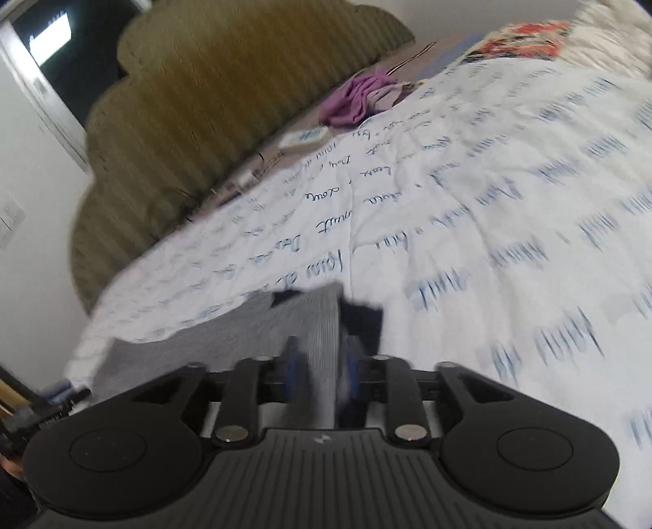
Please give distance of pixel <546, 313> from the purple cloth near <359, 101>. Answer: about 66.4 centimetres
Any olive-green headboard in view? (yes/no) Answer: yes
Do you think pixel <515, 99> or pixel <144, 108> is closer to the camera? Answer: pixel <515, 99>
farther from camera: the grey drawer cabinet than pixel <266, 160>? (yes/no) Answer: grey drawer cabinet not visible
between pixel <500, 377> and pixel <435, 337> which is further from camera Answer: pixel <435, 337>
